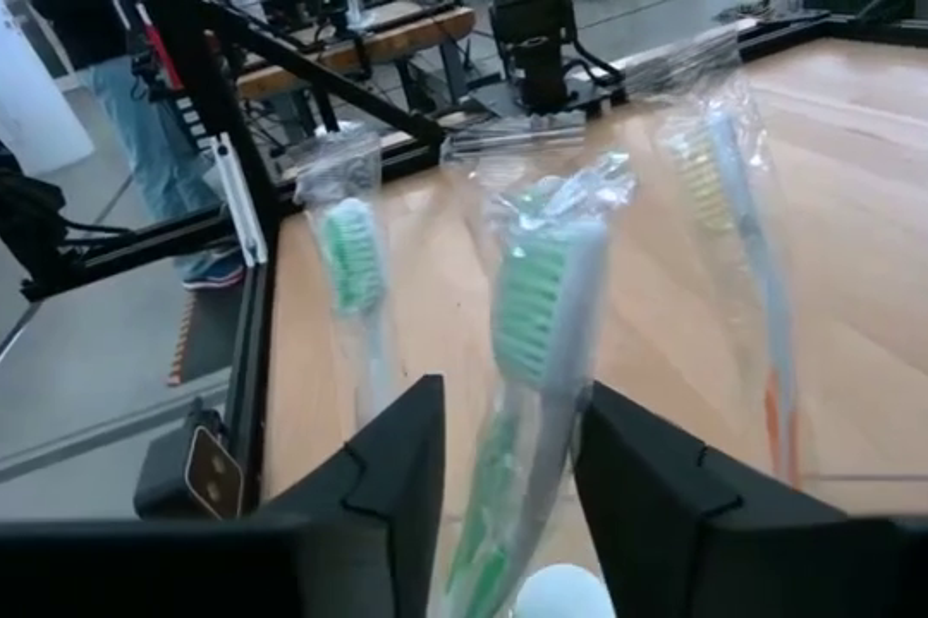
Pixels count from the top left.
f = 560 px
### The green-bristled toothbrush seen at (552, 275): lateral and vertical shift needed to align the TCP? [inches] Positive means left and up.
(-0.2, 1.0)

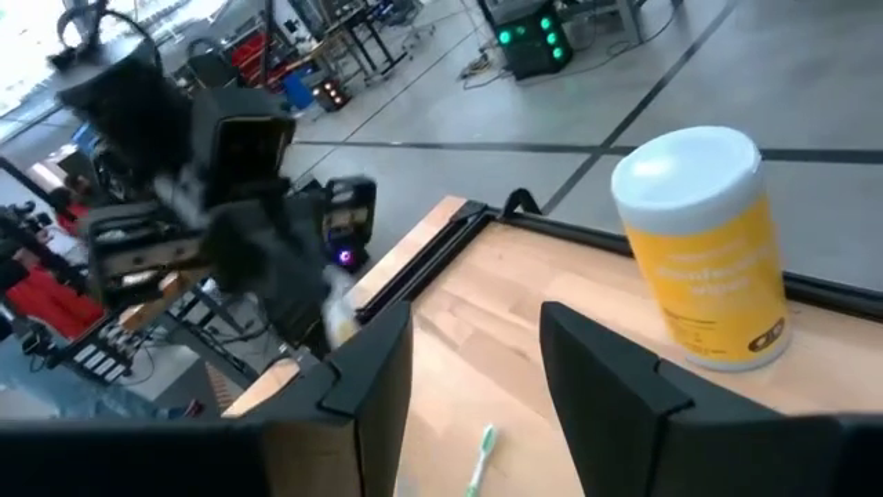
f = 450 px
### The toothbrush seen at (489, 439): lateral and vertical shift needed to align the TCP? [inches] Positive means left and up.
(-1.7, -12.7)

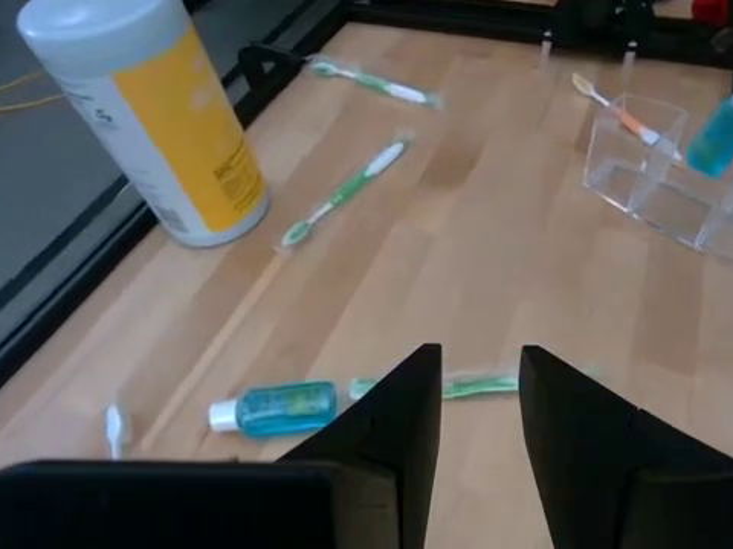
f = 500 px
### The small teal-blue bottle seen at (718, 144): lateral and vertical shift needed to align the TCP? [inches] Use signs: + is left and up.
(-8.8, 0.9)

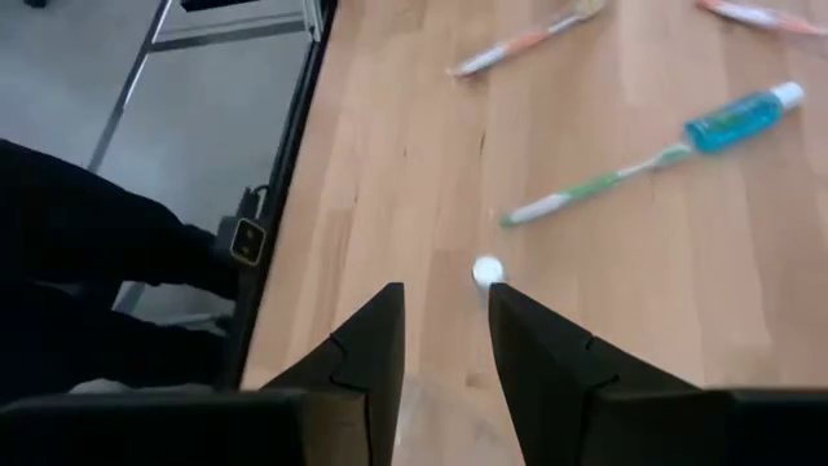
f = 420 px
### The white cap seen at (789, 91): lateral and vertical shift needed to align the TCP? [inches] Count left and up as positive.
(-12.9, 1.6)

